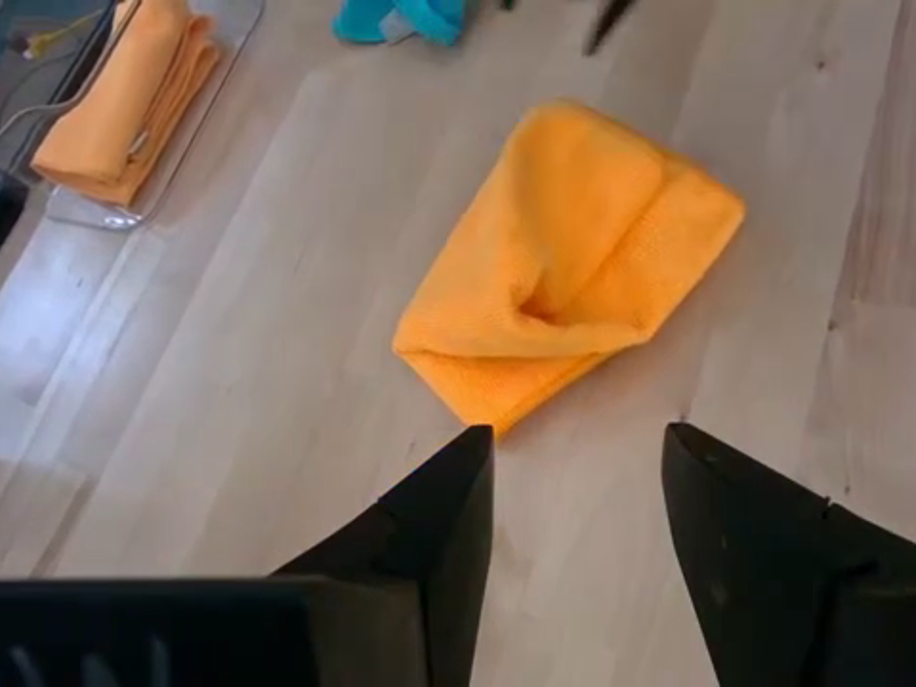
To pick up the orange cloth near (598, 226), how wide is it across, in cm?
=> 11.2 cm
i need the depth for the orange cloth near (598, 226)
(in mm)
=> 297 mm
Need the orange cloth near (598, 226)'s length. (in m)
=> 0.160 m
